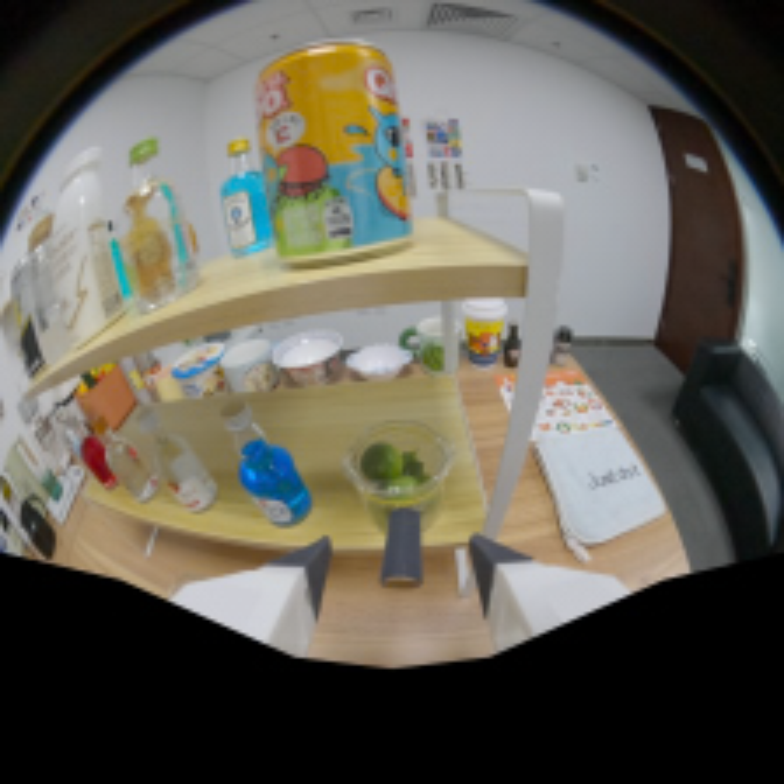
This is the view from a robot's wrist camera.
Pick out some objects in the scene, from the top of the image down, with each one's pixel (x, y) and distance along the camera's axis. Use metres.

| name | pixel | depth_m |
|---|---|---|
| small blue bottle | [243, 197] | 0.159 |
| white bowl | [306, 358] | 0.605 |
| white bowl | [379, 362] | 0.614 |
| green lime | [379, 460] | 0.175 |
| clear bowl with handle | [397, 463] | 0.172 |
| green lime | [411, 463] | 0.172 |
| clear glass bottle | [180, 467] | 0.186 |
| clear glass bottle | [267, 470] | 0.175 |
| green lime | [404, 484] | 0.160 |

